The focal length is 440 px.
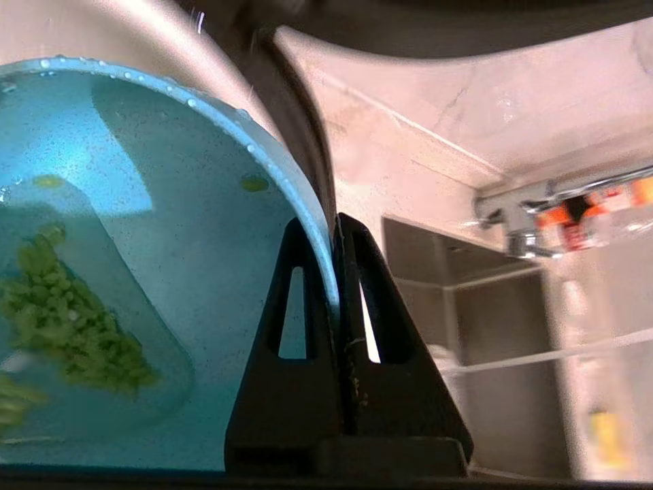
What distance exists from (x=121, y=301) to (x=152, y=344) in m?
0.019

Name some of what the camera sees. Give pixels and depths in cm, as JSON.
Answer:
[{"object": "teal bowl", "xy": [73, 205], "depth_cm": 14.5}]

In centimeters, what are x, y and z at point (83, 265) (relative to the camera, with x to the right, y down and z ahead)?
(-8.7, 0.7, 14.8)

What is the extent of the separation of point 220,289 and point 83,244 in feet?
0.169

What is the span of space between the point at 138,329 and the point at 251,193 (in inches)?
2.64

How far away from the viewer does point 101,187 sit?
146 millimetres

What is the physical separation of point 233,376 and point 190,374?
1.8 cm

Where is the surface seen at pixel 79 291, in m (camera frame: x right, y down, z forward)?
(-0.087, 0.017, 0.146)

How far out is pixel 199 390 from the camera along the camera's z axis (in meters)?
0.155

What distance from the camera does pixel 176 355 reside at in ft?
0.516

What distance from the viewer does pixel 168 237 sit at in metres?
0.153

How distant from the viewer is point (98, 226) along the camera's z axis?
15.0 cm

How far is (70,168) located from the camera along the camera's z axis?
0.139 meters

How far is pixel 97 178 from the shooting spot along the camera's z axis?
0.472 feet

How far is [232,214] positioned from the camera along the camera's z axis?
0.475 feet
